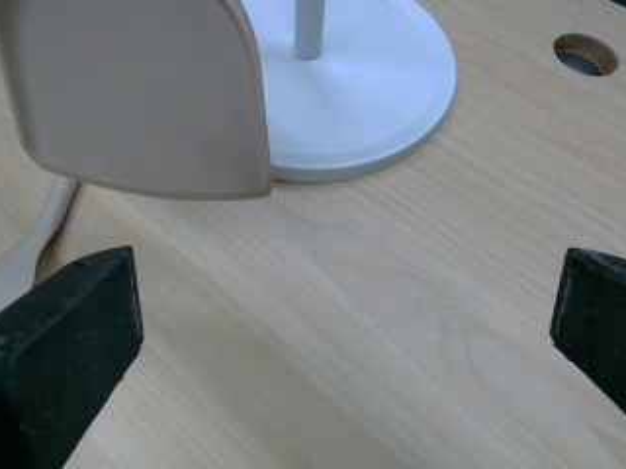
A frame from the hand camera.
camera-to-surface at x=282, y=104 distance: 27.1 cm
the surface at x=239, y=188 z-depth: 17.3 cm
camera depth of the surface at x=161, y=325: 20.9 cm
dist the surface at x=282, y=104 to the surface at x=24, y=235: 16.6 cm
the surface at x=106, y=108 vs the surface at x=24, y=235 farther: The surface at x=24, y=235
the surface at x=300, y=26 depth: 27.5 cm
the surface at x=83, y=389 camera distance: 6.8 cm
